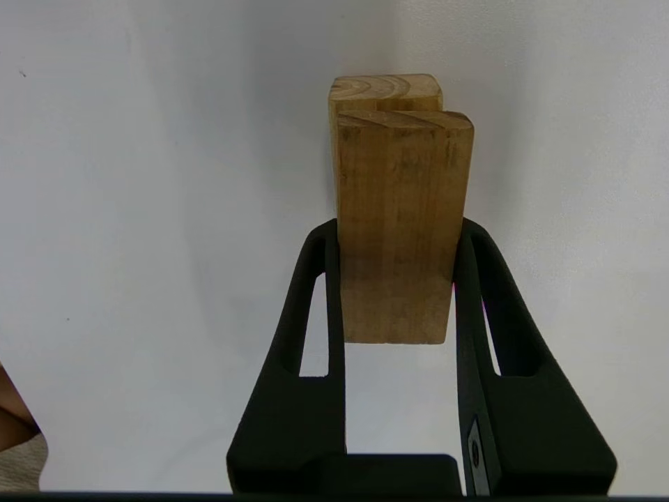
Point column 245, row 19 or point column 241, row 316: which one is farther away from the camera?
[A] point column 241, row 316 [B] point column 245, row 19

A

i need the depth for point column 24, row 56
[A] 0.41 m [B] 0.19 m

B

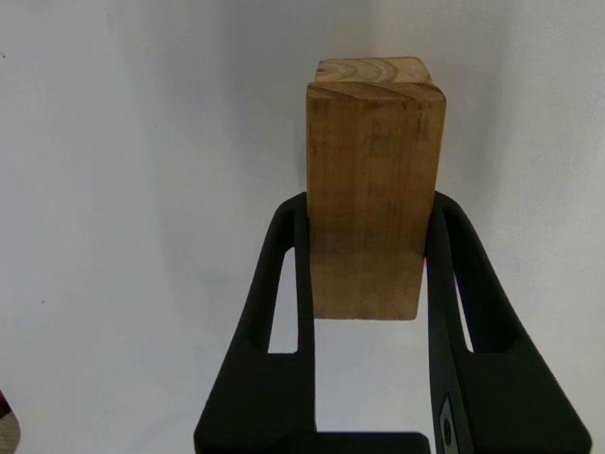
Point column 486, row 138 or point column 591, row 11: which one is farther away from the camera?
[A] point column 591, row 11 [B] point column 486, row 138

B

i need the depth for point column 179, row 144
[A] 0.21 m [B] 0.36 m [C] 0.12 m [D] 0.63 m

A

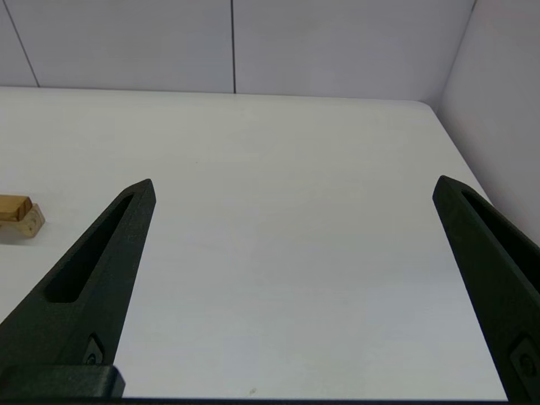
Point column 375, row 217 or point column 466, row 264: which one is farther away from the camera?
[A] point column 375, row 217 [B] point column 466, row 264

A

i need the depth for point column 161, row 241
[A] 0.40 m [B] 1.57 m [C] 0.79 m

A

